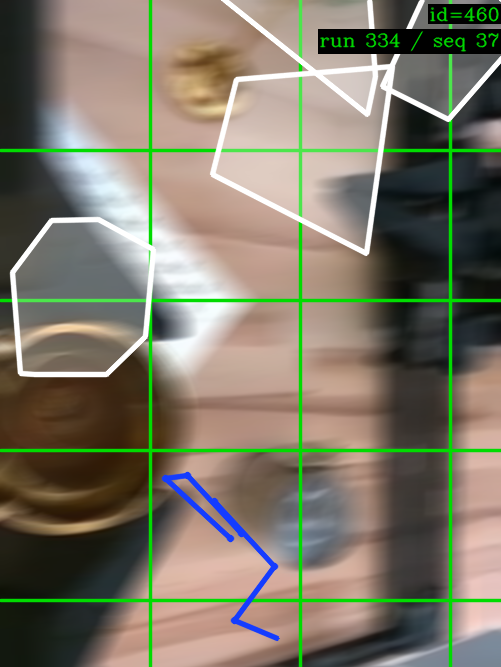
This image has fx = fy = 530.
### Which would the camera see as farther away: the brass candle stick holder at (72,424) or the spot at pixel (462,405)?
the spot at pixel (462,405)

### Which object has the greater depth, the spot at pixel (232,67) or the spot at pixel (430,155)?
the spot at pixel (232,67)

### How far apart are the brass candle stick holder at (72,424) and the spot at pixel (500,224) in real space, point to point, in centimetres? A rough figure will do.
28 centimeters

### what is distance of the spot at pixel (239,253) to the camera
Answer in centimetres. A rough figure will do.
47 centimeters

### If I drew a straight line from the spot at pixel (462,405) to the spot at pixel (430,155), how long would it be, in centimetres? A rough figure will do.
37 centimeters

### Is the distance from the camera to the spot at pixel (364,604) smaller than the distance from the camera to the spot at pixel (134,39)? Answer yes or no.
no

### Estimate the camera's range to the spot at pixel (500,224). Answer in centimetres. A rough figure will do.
30 centimeters

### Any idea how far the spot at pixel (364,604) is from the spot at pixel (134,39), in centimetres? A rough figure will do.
56 centimeters

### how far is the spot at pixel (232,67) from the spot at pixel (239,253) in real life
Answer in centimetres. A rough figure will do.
15 centimeters

